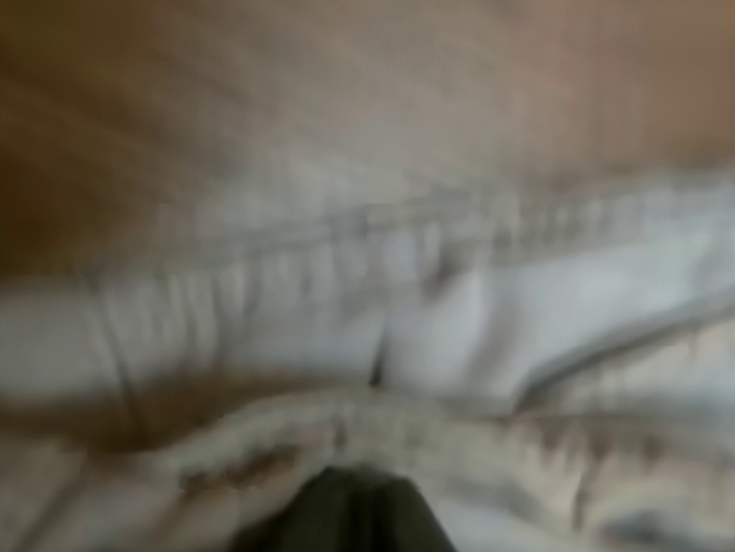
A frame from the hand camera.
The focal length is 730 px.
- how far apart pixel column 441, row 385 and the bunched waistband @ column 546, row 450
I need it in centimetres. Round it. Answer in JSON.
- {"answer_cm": 2}
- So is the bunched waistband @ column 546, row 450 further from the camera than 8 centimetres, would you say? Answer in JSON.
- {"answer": true}
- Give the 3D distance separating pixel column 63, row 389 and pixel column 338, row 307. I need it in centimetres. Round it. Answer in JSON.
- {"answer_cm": 5}
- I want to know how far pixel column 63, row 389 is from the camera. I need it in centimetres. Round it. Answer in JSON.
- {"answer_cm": 11}
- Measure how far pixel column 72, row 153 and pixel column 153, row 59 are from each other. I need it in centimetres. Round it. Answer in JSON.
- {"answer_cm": 2}
